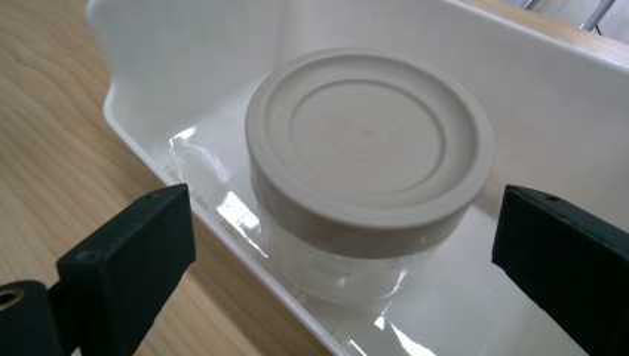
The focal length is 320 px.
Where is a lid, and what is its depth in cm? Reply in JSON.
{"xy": [370, 141], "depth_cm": 10.6}
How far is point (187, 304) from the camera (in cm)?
15.5
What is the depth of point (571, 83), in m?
0.137
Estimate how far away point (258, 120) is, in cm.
10.1
